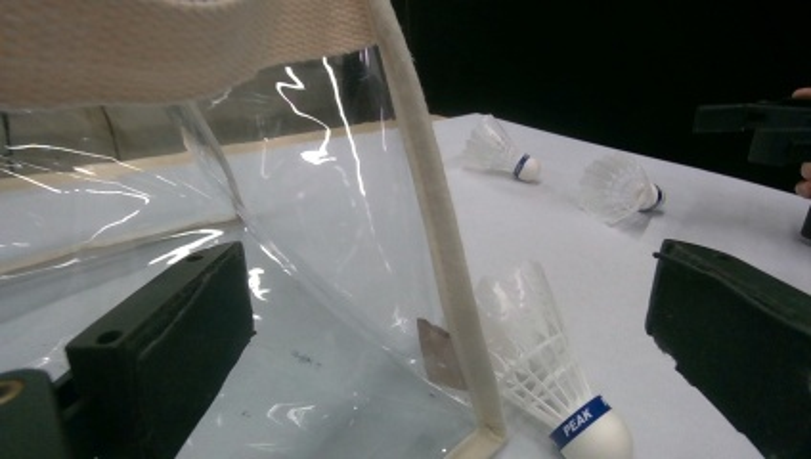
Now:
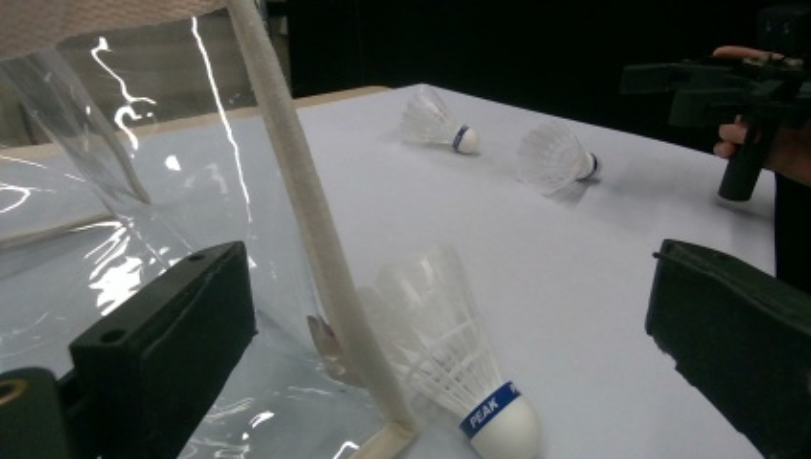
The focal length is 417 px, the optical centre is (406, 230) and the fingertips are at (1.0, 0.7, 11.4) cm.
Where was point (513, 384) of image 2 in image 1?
[603, 398]
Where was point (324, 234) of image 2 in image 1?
[450, 242]
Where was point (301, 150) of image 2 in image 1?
[437, 166]
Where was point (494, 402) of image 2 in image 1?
[588, 412]
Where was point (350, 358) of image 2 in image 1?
[461, 358]
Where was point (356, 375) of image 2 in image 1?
[460, 377]
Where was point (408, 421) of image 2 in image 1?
[499, 426]
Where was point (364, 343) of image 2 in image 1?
[475, 344]
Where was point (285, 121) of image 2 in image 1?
[425, 142]
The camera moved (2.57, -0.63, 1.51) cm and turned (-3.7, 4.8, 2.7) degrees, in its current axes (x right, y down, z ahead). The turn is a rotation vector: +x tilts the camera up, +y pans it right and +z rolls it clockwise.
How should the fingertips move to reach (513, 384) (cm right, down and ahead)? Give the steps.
In image 1: (603, 398)
Lens distortion: small
Corrected for the turn = (603, 398) rotated by (3.7, -4.8, -2.7) degrees = (565, 354)
Disparity in x = 565 - 513 = 52 px
Pixels from centre = 565 - 406 = 159 px
Depth = (focal length * move right - pixels from centre * move ahead) / disparity = (417 * 2.57 - 159 * 1.51) / 52 = (1071.69 - 240.09) / 52 = 831.6 / 52 = 16.0 cm
Right of the camera = (x - centre x) * depth / focal length = (513 - 406) * 16.0 / 417 = 4.1 cm
Down from the camera = (y - centre y) * depth / focal length = (384 - 230) * 16.0 / 417 = 5.9 cm
Offset = (right, down, depth) - fingertips = (4.1, 5.9, 16.0) - (1.0, 0.7, 11.4) = (3.1, 5.2, 4.6) cm
If I closed now, would that point be between the fingertips? no
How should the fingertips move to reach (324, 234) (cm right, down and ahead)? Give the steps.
In image 1: (450, 242)
Lens distortion: small
Corrected for the turn = (450, 242) rotated by (3.7, -4.8, -2.7) degrees = (415, 214)
Disparity in x = 415 - 324 = 91 px
Pixels from centre = 415 - 406 = 9 px
Depth = (focal length * move right - pixels from centre * move ahead) / disparity = (417 * 2.57 - 9 * 1.51) / 91 = (1071.69 - 13.59) / 91 = 1058.1 / 91 = 11.6 cm
Right of the camera = (x - centre x) * depth / focal length = (324 - 406) * 11.6 / 417 = -2.3 cm
Down from the camera = (y - centre y) * depth / focal length = (234 - 230) * 11.6 / 417 = 0.1 cm
Offset = (right, down, depth) - fingertips = (-2.3, 0.1, 11.6) - (1.0, 0.7, 11.4) = (-3.3, -0.6, 0.2) cm
If I closed now, would that point be between the fingertips? maybe
